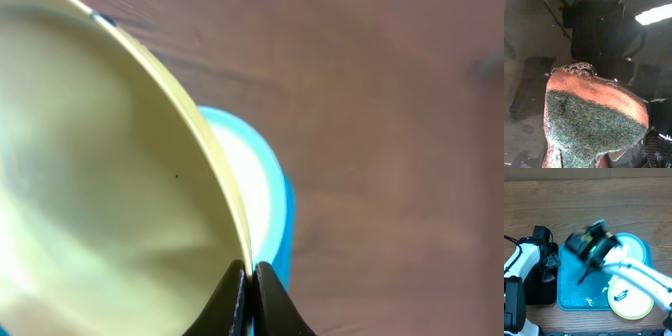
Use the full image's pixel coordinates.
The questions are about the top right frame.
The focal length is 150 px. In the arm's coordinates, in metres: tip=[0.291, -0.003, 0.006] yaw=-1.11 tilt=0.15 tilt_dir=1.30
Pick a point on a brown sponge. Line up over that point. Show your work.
Brown sponge: pixel (593, 121)
Spot straight below the gripper: (571, 137)
Offset right in the picture ~ 0.013 m
Offset up in the picture ~ 0.019 m
Picture right, in the arm's axes = (cos(yaw), sin(yaw)) = (cos(-1.11), sin(-1.11)) = (0.445, -0.896)
Picture up, in the arm's axes = (-sin(yaw), cos(yaw)) = (0.896, 0.445)
Move = offset right * picture right + offset up * picture up = 0.013 * (0.445, -0.896) + 0.019 * (0.896, 0.445) = (0.023, -0.003) m
Goal = tip + move = (0.291, -0.003) + (0.023, -0.003) = (0.314, -0.006) m
Distance to move = sqrt(0.023**2 + (-0.003)**2) = 0.023 m
Lined up already (within 0.02 m)? 0.023 >= 0.02, so no
